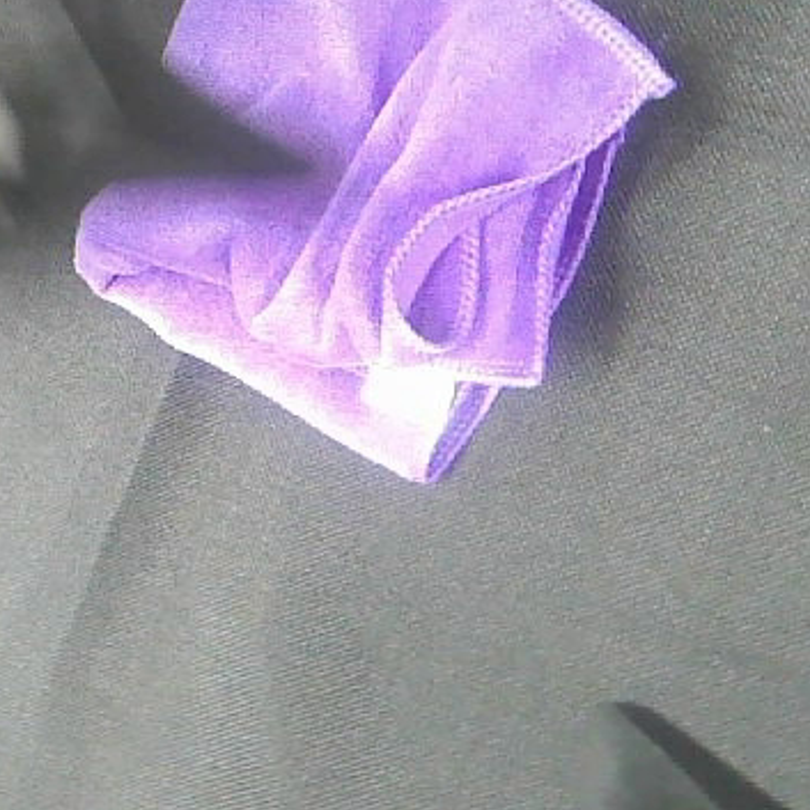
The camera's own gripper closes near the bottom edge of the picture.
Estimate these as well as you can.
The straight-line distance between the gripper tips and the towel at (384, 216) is 21.3 cm.
